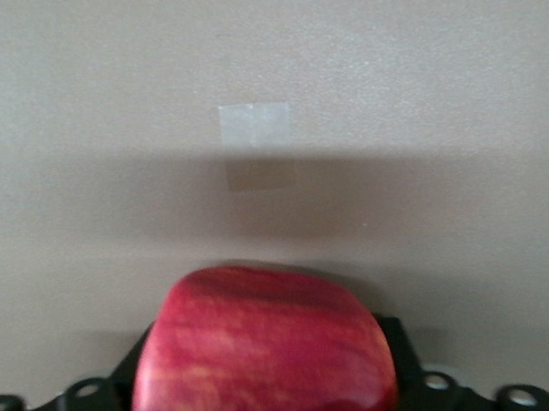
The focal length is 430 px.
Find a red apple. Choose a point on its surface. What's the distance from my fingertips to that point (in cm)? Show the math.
Where the fingertips would meet: pixel (278, 335), depth ≈ 16.4 cm
Red apple: pixel (253, 350), depth ≈ 9.8 cm
Forward = object depth - fingertip depth = 9.8 - 16.4 = -6.6 cm
Right of the fingertips ≈ -0.2 cm
Down from the fingertips ≈ -2.1 cm
Straight-line distance = sqrt(forward^2 + right^2 + down^2) = sqrt((-6.6)^2 + (-0.2)^2 + (-2.1)^2) = 6.9 cm
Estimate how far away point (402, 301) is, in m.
0.149
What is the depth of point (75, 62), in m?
0.144
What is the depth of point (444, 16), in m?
0.140
